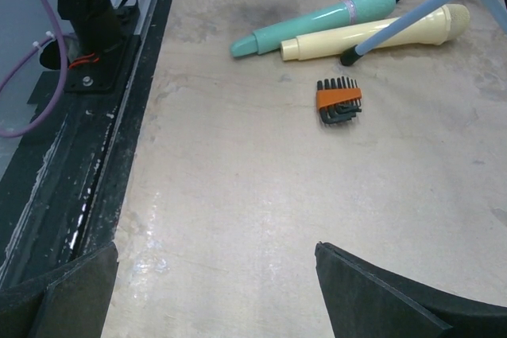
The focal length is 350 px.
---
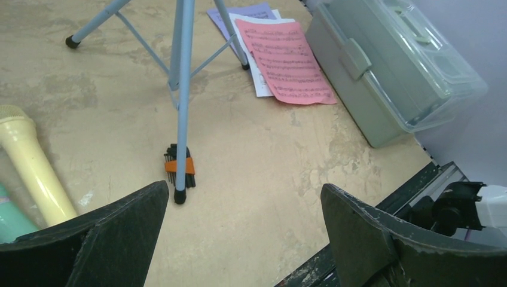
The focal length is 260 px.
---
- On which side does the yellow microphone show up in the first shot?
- Right.
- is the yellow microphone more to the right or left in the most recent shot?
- Left.
